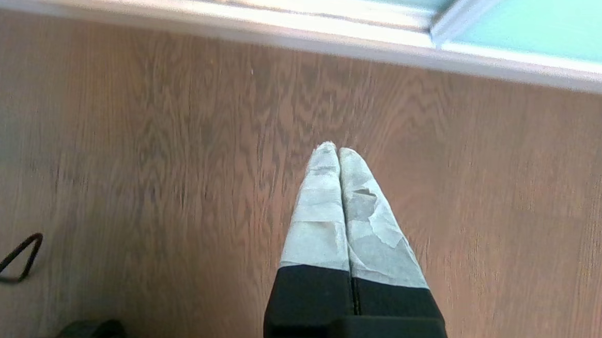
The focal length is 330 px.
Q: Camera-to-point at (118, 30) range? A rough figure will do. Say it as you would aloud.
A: fifty-six centimetres
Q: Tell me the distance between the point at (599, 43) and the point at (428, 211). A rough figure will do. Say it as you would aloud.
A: thirty-three centimetres
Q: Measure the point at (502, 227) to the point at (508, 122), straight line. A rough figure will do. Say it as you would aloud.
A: eighteen centimetres
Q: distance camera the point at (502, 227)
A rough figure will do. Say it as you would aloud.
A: fifty-seven centimetres
